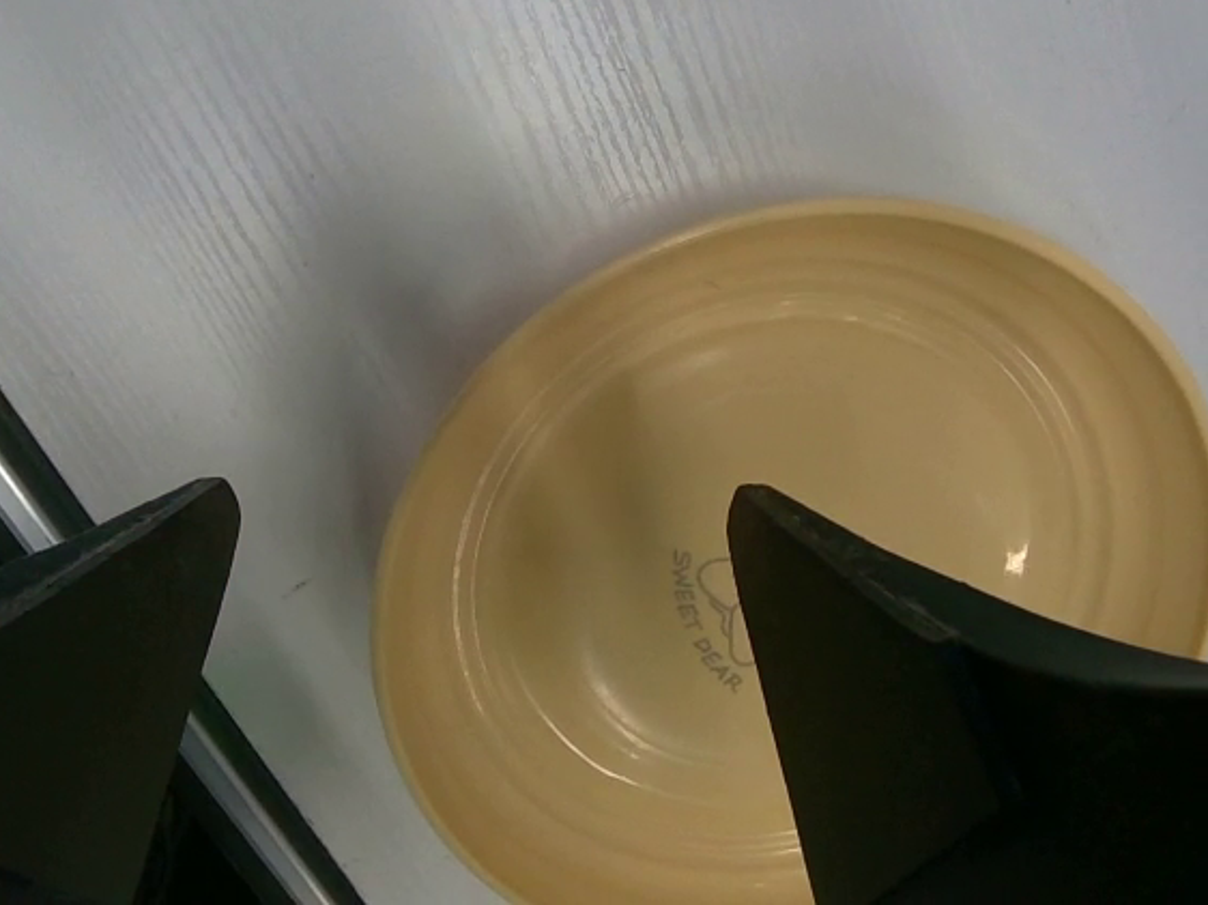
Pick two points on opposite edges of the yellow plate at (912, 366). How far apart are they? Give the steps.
Real size ≈ 18.9 cm
Opposite edges: (407, 776), (1137, 309)
Size in pixels = √((1137 - 407)² + (776 - 309)²) = 867 px
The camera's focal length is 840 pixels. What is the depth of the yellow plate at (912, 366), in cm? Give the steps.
Distance = focal length × real size / size in pixels = 840 × 18.9 / 867 = 18.3 cm
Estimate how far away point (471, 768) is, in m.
0.21
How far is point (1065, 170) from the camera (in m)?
0.19
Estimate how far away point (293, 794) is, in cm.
22.4
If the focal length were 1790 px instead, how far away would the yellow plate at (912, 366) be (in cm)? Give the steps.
Distance = focal length × real size / size in pixels = 1790 × 18.9 / 867 = 39.0 cm
